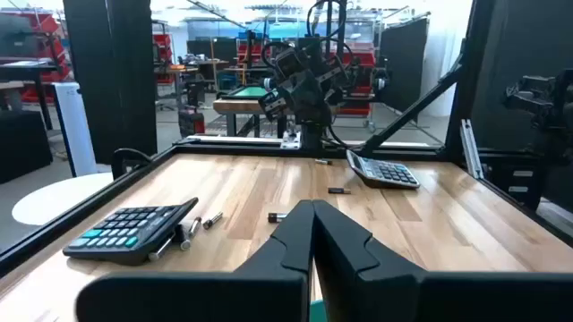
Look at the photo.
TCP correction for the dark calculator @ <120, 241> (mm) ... left: 223 and down: 161
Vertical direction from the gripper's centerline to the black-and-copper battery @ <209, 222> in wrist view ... down
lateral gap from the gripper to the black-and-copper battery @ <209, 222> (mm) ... left: 132
